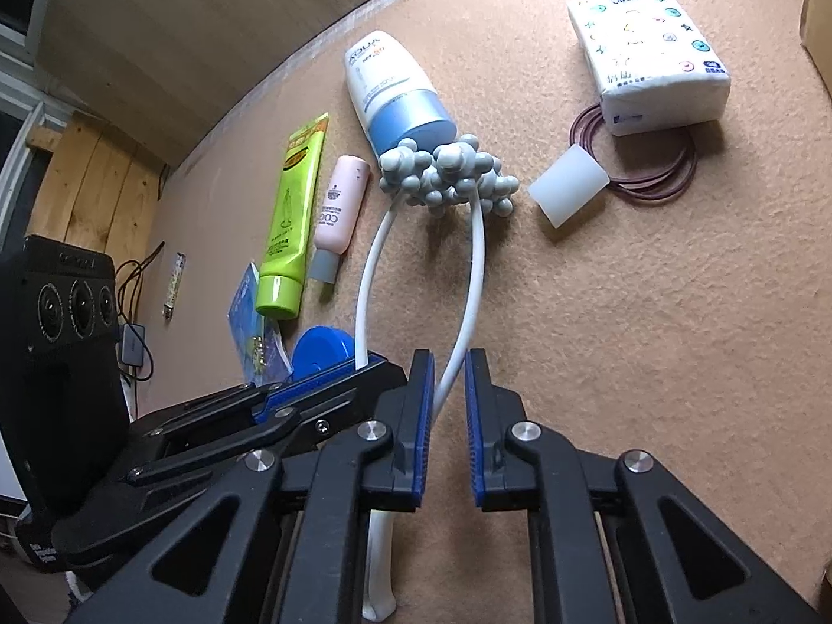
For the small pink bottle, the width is 2 cm.
